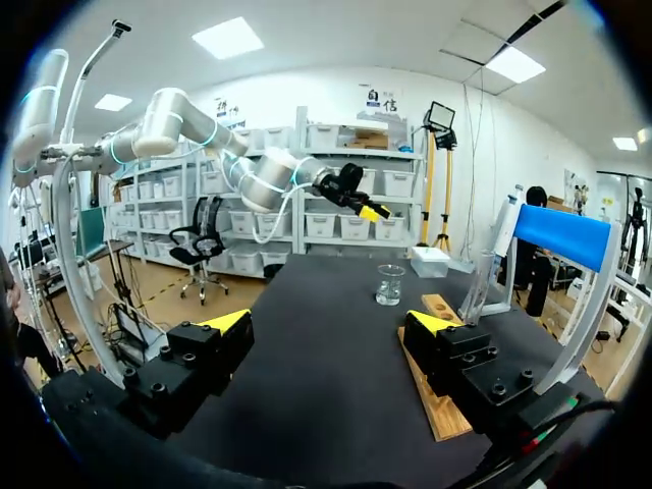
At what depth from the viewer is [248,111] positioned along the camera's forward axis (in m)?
2.274

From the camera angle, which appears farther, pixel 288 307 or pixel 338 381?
pixel 288 307

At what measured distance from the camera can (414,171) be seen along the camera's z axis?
217.8 centimetres

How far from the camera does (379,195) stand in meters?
1.996

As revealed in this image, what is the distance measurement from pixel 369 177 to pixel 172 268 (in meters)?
2.740

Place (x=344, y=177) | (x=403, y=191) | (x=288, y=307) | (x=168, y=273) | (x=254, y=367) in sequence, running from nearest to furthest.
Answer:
1. (x=254, y=367)
2. (x=288, y=307)
3. (x=344, y=177)
4. (x=403, y=191)
5. (x=168, y=273)

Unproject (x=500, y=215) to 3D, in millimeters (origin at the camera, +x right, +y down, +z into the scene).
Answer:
(358, -47, 346)

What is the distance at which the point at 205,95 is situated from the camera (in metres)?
2.246

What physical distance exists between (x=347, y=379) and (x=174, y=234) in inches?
108.12

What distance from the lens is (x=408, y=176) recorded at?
5.914ft

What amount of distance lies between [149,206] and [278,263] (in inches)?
97.48

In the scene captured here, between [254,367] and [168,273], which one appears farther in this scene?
[168,273]

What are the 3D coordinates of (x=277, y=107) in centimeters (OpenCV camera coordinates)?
(-64.8, -160.3, 223.8)

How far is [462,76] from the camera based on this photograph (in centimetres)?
176.9

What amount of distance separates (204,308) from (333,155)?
6.301ft

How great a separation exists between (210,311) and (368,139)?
220.8 centimetres

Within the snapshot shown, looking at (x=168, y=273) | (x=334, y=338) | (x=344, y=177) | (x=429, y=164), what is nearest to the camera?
(x=334, y=338)

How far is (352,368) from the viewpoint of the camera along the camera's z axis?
0.940 ft

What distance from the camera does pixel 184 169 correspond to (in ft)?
6.466

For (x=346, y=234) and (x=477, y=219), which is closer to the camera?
(x=346, y=234)

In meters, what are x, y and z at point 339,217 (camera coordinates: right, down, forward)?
(0.088, -0.193, 2.012)

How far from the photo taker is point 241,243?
94.17 inches

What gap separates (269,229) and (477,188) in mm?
2523
